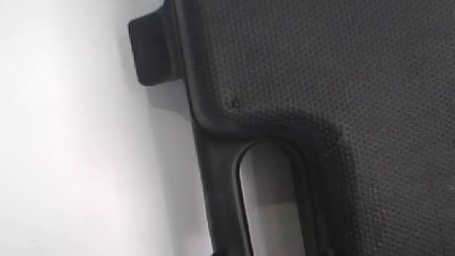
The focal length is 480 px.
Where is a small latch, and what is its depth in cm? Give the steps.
Location: (151, 50)
Endpoints: (150, 13), (160, 83)
Apparent size = sqrt((160 - 150)^2 + (83 - 13)^2) = 71 px
Actual size: about 2.8 cm
Distance = focal length * actual size / apparent size = 480 * 2.8 / 71 = 18.9 cm
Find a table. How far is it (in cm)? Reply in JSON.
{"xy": [52, 208], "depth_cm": 21.7}
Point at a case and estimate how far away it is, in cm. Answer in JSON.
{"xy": [386, 109], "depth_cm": 17.8}
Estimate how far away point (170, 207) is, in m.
0.226
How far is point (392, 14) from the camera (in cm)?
18.4
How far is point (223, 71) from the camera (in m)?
0.172
